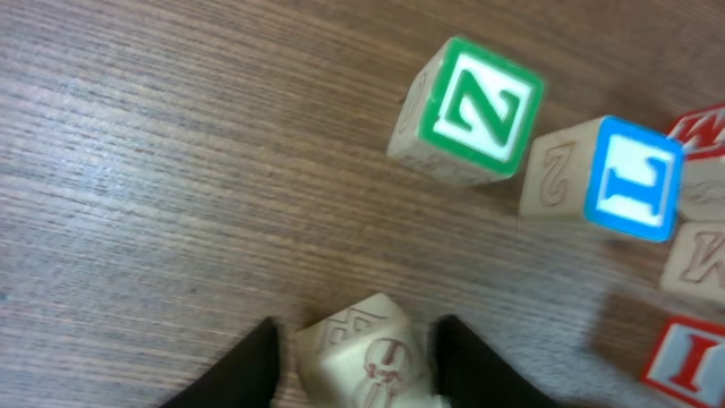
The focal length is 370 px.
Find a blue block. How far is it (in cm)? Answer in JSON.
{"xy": [632, 192], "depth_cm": 10.5}
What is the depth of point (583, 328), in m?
0.136
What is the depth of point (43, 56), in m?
0.108
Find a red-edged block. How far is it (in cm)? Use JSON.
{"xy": [685, 368], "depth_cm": 12.5}
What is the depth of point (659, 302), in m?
0.142
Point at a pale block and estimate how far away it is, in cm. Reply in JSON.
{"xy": [693, 277], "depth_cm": 13.0}
